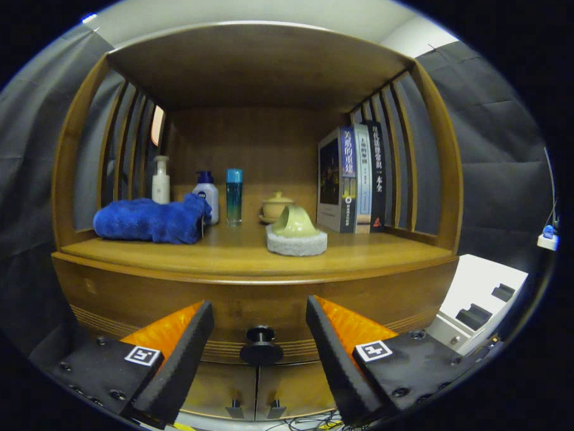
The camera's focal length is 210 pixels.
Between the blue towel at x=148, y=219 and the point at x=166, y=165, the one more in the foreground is the blue towel at x=148, y=219.
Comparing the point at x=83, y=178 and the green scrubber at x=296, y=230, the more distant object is the point at x=83, y=178.
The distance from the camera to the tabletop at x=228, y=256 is 22.3 cm.
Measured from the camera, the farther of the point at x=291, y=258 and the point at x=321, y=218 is the point at x=321, y=218.
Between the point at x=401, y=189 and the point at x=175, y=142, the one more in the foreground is the point at x=401, y=189.
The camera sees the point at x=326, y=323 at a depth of 10.8 cm.
